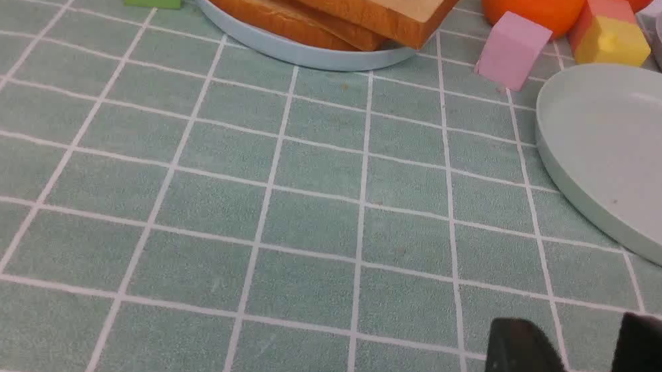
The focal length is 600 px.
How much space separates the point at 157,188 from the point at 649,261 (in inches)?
9.85

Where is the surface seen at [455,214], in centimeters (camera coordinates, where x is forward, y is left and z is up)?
(30.9, -6.4, -1.5)

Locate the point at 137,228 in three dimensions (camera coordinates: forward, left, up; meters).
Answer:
(0.261, 0.083, -0.018)

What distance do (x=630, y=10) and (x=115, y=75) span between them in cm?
36.1

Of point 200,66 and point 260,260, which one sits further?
point 200,66

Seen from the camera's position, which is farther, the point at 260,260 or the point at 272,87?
the point at 272,87

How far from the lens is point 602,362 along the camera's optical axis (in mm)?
256

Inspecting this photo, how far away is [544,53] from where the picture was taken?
447 mm

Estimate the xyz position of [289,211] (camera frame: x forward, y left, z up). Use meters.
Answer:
(0.286, 0.020, -0.012)

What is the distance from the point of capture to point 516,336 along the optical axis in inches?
4.09

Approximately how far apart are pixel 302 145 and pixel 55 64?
13.9cm

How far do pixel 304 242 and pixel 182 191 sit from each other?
6.2 centimetres

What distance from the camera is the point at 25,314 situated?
22.2cm

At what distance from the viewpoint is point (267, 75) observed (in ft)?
1.20

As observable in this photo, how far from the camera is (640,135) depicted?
393 millimetres

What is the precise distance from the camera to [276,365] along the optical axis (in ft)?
0.74

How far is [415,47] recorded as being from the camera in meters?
0.36

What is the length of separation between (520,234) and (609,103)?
0.533 feet

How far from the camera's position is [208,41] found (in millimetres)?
377

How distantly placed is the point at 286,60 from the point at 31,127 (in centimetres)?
15.2
